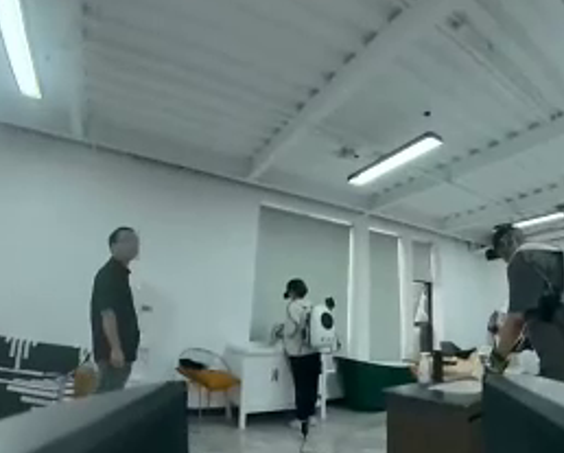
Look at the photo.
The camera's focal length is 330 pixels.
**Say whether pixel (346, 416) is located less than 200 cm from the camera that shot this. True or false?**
False

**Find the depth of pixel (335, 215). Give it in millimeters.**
4655 mm.

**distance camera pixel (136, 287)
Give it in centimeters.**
I'd say 324.8 cm.

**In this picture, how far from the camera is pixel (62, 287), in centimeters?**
It's about 294.0 cm away.

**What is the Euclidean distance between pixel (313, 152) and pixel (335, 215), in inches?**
54.6 in or so.

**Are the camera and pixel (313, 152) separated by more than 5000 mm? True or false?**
False

